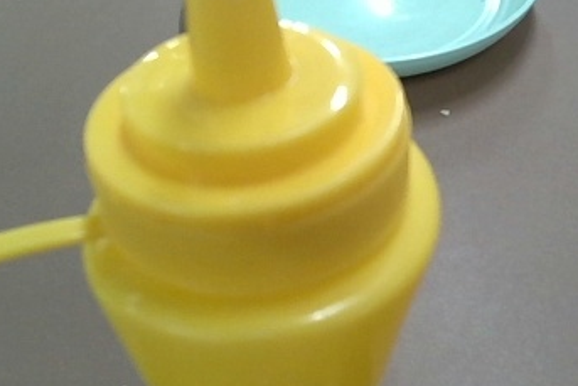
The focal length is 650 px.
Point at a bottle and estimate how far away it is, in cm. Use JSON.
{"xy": [262, 275], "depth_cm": 6.8}
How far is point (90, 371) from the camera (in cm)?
22.7
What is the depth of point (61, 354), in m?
0.23
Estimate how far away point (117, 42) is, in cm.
34.9
